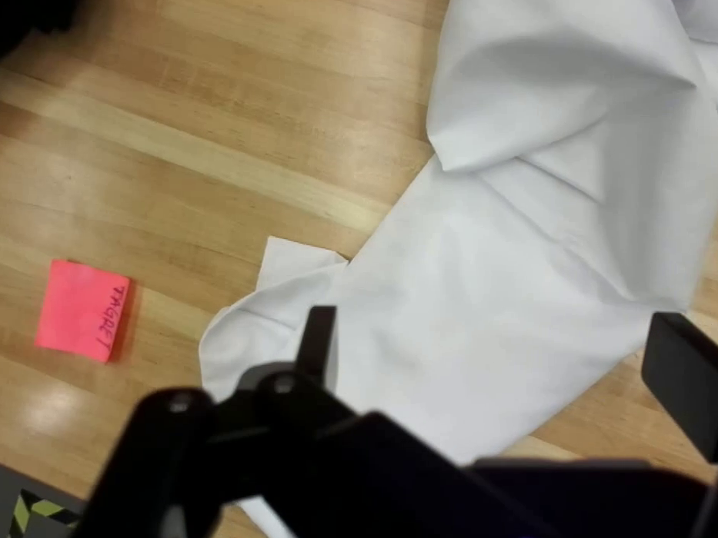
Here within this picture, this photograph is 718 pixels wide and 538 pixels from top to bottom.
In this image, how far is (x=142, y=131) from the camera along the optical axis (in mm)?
467

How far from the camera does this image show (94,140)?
477 mm

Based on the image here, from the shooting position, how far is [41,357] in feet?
1.685

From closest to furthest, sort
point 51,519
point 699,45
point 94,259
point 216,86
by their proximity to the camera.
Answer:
point 699,45 → point 216,86 → point 94,259 → point 51,519

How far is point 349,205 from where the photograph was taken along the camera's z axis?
43.9cm

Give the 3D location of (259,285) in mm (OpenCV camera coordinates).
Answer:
(-79, 13, 457)

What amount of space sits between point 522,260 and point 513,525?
0.356 meters

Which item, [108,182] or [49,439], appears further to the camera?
[49,439]

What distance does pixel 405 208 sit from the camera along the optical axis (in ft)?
1.385

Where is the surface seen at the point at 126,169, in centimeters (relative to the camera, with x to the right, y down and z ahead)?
(-18.9, -8.2, 47.4)

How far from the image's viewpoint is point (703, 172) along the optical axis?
0.330 m

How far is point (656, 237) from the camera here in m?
0.352

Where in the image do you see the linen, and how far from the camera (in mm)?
(482, 285), 411 mm

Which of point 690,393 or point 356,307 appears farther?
point 356,307

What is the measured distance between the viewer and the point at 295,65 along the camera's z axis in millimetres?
435

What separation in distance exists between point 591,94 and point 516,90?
0.160ft

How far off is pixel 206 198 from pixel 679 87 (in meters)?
0.343

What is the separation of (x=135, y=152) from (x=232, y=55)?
0.371 feet

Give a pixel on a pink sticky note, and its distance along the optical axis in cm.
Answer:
(83,310), 49.3 cm
